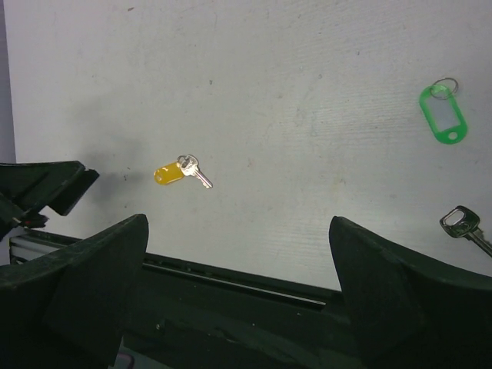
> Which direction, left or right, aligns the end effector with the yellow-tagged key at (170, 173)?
left
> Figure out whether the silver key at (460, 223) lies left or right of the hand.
right
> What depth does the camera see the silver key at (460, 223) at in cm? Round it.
24
